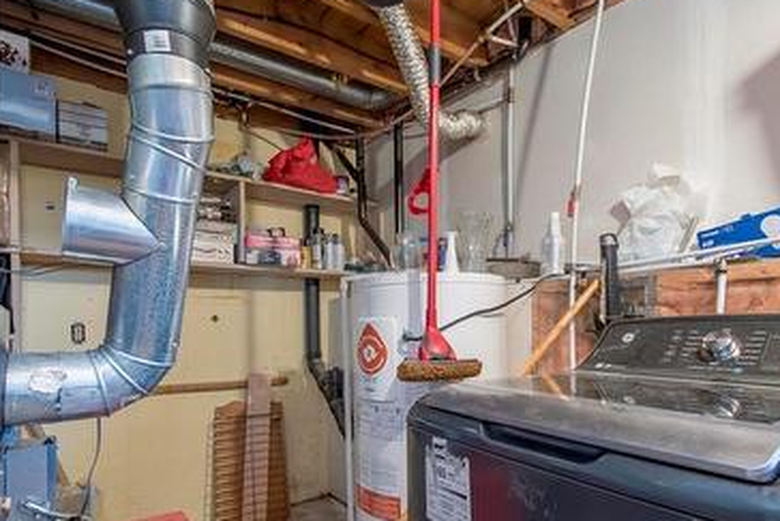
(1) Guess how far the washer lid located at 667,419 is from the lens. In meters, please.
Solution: 0.752
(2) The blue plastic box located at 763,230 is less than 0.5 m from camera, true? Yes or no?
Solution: no
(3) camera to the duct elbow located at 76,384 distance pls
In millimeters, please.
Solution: 1010
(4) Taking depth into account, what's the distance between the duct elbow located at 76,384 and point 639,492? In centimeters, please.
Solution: 89.6
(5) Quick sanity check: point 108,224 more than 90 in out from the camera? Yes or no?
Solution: no
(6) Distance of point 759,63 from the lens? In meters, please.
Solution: 1.477
